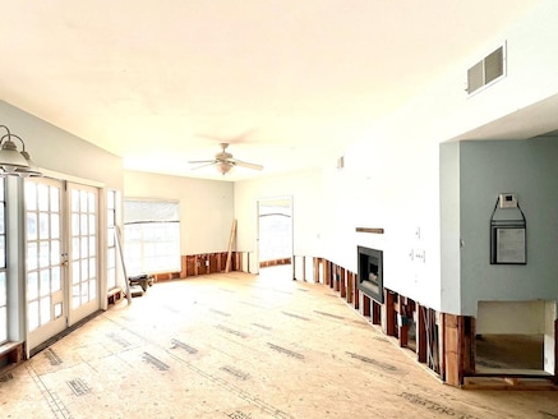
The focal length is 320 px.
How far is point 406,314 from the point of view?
3.91m

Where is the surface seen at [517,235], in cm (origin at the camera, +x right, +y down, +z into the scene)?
(203, 25, 315)

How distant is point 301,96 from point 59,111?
2.62 m

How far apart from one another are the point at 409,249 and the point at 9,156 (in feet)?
11.8

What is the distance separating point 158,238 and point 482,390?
22.1ft

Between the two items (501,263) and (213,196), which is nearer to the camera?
(501,263)

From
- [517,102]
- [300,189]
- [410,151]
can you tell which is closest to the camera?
[517,102]

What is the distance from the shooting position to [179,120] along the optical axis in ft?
12.4

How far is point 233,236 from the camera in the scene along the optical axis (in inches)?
370

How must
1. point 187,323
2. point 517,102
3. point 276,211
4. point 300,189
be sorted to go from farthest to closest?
point 276,211
point 300,189
point 187,323
point 517,102

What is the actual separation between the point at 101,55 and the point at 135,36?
40 centimetres

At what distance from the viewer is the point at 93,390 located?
2.57 meters

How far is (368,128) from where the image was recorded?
182 inches

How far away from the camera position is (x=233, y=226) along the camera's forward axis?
9.45 meters

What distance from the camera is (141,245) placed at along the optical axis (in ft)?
23.9

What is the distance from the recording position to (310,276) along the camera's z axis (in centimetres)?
795

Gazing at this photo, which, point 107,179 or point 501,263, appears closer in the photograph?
point 501,263

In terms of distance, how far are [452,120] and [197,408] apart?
3170 millimetres

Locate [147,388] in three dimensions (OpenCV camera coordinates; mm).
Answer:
(-1184, 1608, 2642)

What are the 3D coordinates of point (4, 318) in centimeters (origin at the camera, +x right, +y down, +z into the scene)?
(-290, 115, 293)

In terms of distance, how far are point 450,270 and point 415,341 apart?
1.31 m

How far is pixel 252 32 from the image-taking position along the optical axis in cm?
213

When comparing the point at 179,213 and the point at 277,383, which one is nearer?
the point at 277,383
